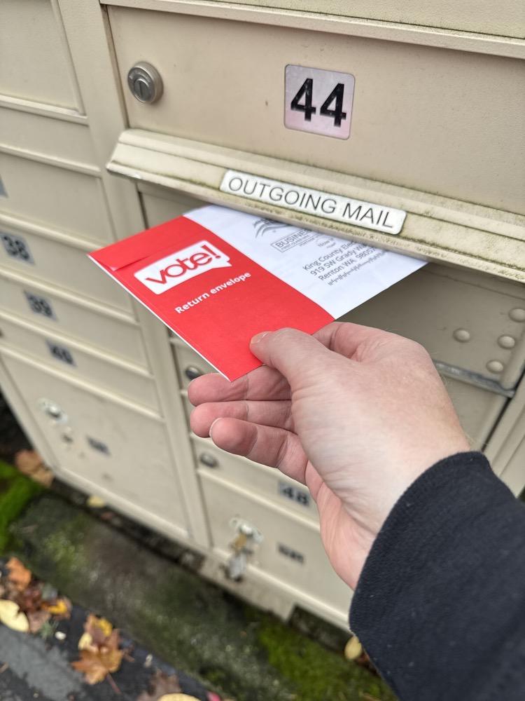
Depth to the red return envelope, please. Use cm.
It's roughly 39.9 cm from the lens.
What is the distance between the spot at (342, 375) and the red return envelope at (246, 279), measured point to point (cm)?
I get 8.4 cm.
What's the distance to the spot at (342, 375) from the camera position (cm)?
Close to 37.2 cm.
Range to the spot at (171, 16) (cm)?
40.2 cm, roughly.
Q: distance between the spot at (171, 16) and the spot at (379, 221) (cm)?
Straight line: 17.9 cm.
